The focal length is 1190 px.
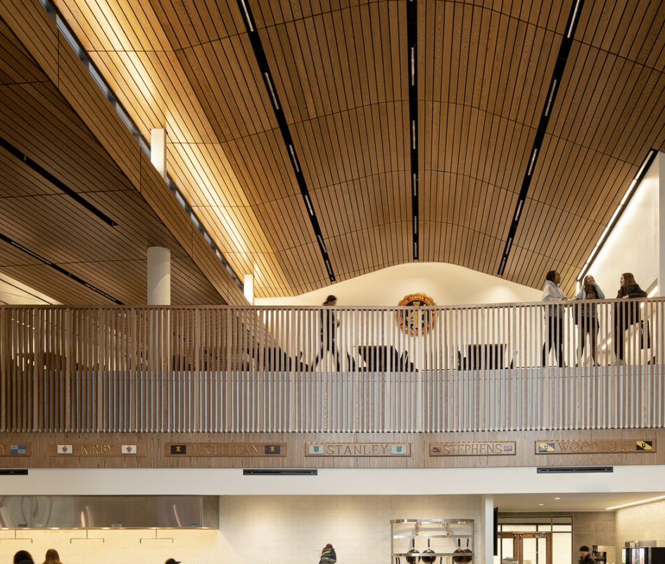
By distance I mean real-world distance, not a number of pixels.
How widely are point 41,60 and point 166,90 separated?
580 centimetres

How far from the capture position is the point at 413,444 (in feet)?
47.5

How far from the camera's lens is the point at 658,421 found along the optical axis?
44.0 ft

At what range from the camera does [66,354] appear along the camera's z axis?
1484 cm

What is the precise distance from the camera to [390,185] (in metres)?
21.6

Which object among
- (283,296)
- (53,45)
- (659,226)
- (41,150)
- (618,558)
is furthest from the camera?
(283,296)

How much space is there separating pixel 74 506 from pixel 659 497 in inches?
304

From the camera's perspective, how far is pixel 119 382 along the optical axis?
14.8 meters

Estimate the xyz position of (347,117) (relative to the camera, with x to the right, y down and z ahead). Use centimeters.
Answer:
(23, -244, 1773)

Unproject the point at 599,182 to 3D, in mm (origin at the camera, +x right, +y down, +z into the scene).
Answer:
(4036, -1499, 17683)

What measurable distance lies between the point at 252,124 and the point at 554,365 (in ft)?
19.0

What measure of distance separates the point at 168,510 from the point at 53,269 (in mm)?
6327

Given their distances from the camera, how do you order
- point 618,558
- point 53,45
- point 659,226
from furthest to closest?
point 618,558, point 659,226, point 53,45

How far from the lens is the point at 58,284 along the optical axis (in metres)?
21.8

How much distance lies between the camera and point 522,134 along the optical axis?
17.3m

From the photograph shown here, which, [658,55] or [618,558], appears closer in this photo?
[658,55]

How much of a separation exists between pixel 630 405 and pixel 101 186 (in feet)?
21.7

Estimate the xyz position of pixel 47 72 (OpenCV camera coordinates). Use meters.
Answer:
(-2.39, -1.77, 10.27)

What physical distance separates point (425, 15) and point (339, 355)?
434cm

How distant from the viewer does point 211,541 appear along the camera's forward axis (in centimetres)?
1696

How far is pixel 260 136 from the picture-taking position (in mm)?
17645

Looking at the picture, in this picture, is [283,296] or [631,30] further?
[283,296]

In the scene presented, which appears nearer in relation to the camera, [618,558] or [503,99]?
[503,99]
